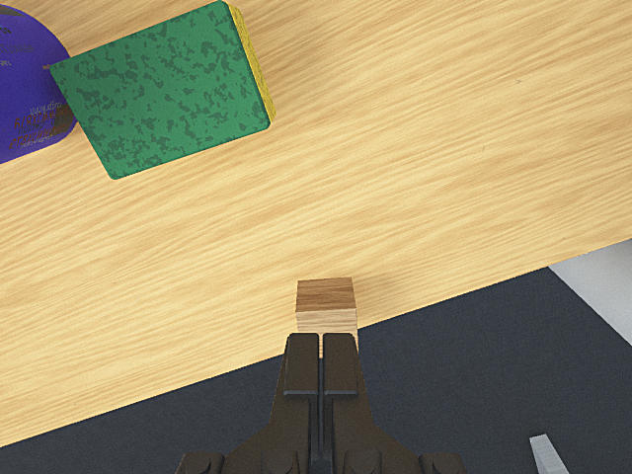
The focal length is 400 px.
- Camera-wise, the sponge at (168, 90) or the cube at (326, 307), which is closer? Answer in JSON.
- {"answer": "sponge"}
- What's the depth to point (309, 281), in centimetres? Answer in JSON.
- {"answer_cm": 27.4}
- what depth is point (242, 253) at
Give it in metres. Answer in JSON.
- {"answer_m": 0.268}
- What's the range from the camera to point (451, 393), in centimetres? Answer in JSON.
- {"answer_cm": 141.0}
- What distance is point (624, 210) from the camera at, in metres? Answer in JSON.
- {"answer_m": 0.255}
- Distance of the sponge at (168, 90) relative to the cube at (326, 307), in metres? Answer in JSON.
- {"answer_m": 0.149}
